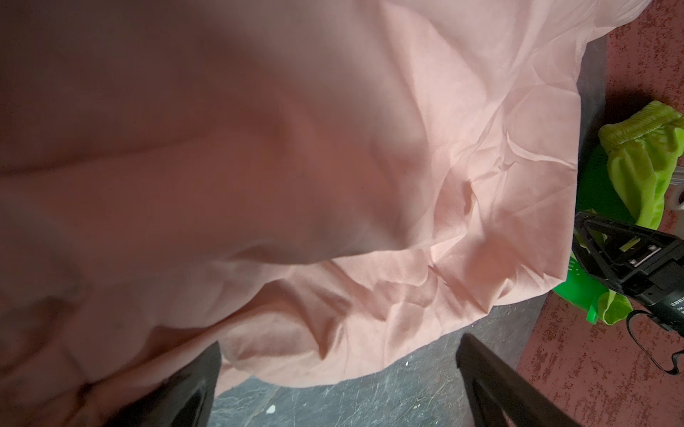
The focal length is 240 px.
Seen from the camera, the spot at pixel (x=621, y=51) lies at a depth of 427 mm.
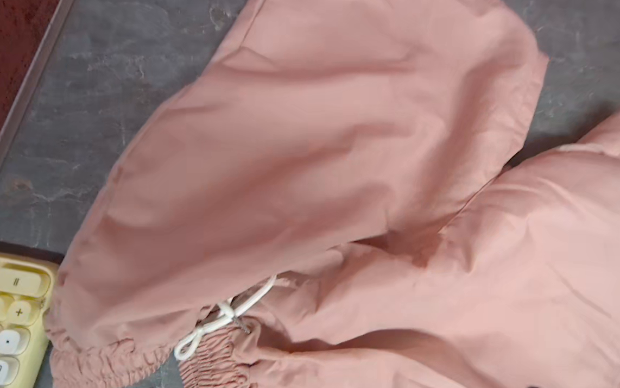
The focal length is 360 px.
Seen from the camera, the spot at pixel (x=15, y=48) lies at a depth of 395 mm.
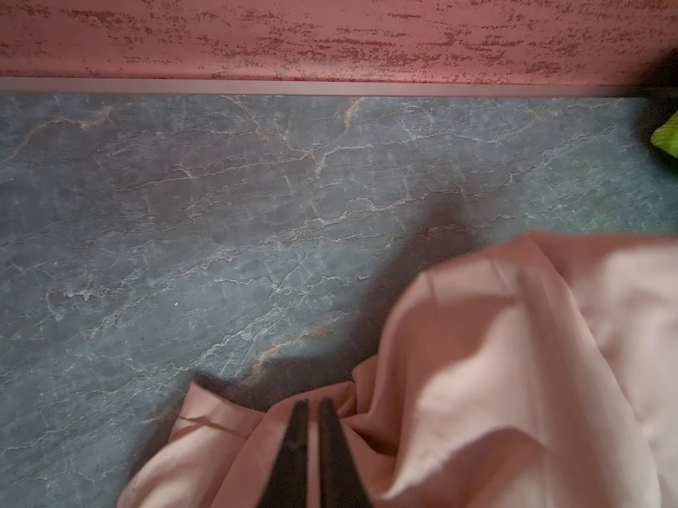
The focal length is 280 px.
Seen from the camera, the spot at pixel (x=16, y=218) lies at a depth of 238 mm.
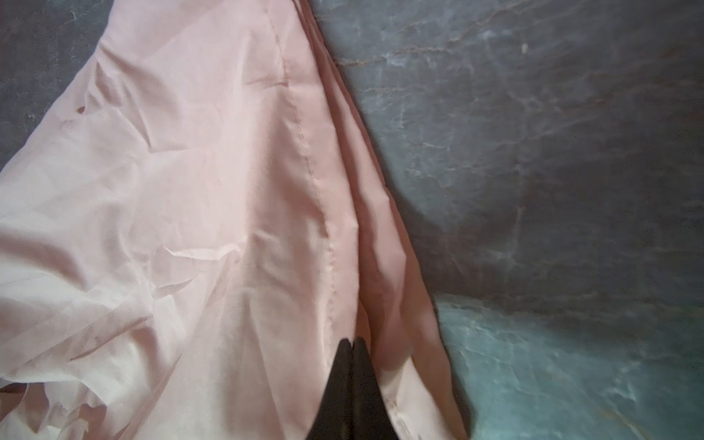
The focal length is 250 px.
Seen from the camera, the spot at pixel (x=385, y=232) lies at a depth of 129 mm.
